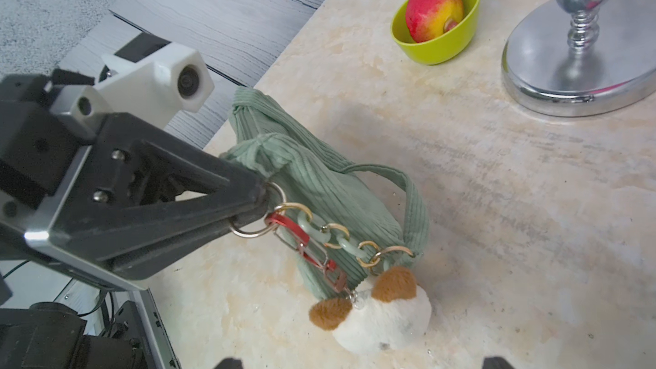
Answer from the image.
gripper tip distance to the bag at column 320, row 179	10.1 centimeters
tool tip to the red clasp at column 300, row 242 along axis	7.2 centimeters
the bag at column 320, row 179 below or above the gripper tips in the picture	above
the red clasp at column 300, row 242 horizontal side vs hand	left
